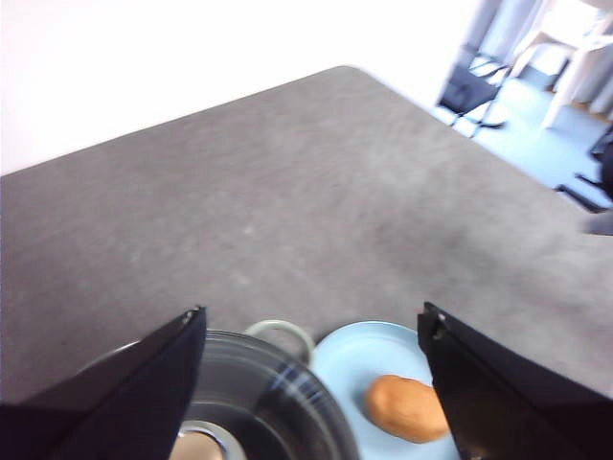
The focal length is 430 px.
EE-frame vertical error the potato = 252 mm down
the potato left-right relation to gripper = right
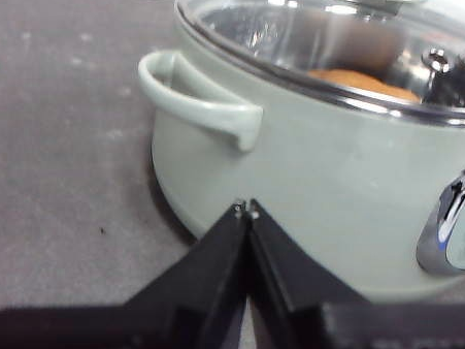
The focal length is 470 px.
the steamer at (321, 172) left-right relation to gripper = right
